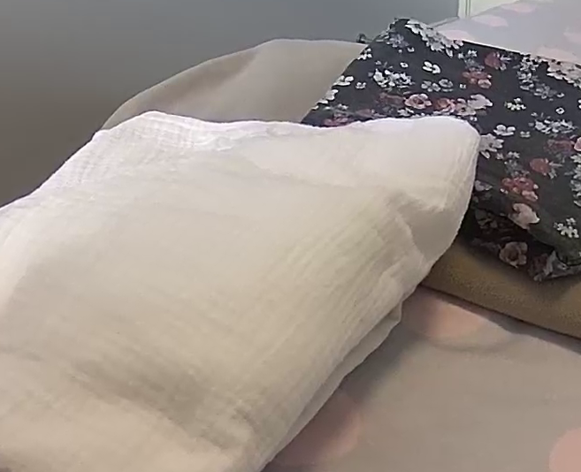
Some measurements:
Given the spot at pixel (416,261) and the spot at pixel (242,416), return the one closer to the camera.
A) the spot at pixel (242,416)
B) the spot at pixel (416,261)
A)
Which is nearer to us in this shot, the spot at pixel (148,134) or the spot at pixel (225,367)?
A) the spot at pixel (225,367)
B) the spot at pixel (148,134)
A)
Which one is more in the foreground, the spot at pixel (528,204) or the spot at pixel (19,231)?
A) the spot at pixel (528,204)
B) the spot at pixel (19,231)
B)
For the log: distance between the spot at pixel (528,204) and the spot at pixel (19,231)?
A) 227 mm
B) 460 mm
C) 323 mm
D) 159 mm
C)
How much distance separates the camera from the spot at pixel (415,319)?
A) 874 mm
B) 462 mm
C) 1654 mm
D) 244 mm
B)
